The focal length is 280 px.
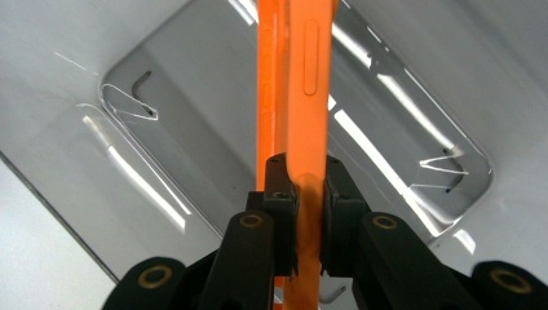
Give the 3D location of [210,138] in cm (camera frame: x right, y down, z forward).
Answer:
(-4.1, -1.0, 18.0)

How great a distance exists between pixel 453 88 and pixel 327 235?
0.539ft

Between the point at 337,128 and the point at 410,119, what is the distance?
4.8 centimetres

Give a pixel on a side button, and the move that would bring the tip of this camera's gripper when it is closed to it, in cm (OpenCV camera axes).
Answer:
[310,58], offset (0.1, -3.1, -4.1)

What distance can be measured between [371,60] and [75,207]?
0.701 feet

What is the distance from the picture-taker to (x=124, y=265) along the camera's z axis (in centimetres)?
17.9

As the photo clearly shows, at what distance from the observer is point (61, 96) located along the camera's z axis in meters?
0.180

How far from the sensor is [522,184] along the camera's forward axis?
7.24 inches

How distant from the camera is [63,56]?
18.1cm

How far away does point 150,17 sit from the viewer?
0.182 metres

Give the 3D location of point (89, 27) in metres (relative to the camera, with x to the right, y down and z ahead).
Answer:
(-0.120, -0.083, 0.181)

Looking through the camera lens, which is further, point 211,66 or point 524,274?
point 211,66

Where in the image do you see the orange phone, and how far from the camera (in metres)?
(304,84), 0.072 metres

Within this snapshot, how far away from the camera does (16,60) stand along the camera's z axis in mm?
181

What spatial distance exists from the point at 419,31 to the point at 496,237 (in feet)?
0.474

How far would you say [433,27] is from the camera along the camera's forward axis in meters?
0.184

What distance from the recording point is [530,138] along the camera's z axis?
7.24 inches

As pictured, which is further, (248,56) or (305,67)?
(248,56)

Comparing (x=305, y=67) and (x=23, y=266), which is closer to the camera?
(x=305, y=67)
